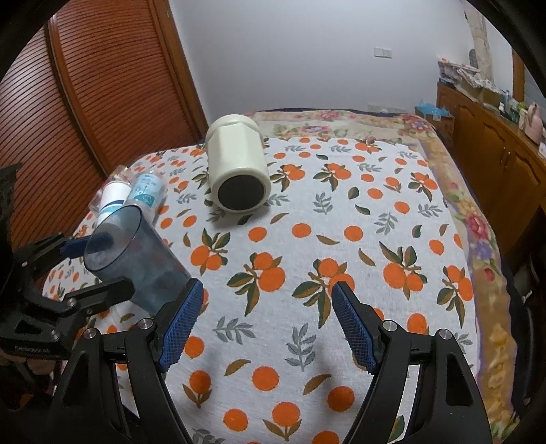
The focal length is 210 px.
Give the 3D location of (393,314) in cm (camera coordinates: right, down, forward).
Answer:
(10.7, 7.4, 14.4)

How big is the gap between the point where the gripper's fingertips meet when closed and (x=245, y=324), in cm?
6.4

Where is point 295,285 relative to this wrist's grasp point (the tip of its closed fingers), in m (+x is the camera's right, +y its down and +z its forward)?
(0.024, 0.016, 0.055)

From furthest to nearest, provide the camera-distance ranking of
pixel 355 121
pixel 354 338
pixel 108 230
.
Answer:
pixel 355 121
pixel 108 230
pixel 354 338

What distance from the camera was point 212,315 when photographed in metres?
0.176

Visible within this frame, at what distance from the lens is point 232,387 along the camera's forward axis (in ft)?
0.424

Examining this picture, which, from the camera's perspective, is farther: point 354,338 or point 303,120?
point 303,120

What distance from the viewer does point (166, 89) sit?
95.5 centimetres

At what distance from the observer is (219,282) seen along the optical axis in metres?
0.200

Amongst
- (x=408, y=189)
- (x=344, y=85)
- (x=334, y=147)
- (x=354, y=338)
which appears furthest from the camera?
(x=344, y=85)

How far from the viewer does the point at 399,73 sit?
4.199 feet

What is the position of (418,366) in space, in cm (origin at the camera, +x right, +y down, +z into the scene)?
(12.1, 11.2, 10.7)

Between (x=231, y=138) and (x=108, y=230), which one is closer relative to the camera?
(x=108, y=230)

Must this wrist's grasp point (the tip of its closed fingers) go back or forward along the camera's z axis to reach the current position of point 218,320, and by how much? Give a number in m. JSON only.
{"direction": "forward", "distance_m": 0.043}

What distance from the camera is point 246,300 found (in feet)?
0.600

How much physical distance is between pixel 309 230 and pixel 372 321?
15.3 cm

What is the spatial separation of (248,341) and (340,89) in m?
2.165

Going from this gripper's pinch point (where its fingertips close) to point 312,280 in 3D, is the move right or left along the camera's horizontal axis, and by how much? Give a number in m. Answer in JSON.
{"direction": "right", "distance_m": 0.039}

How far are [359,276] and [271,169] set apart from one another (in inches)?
8.25

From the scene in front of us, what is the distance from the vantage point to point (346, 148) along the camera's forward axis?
0.325m

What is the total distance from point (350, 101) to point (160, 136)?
1.732 metres

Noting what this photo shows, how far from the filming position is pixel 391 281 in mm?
164

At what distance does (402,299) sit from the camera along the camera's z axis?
150 mm

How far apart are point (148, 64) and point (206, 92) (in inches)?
52.97

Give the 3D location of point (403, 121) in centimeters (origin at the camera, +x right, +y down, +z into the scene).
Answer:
(80.3, -62.0, 93.9)

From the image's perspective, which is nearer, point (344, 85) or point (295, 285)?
point (295, 285)

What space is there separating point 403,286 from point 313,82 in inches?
82.73
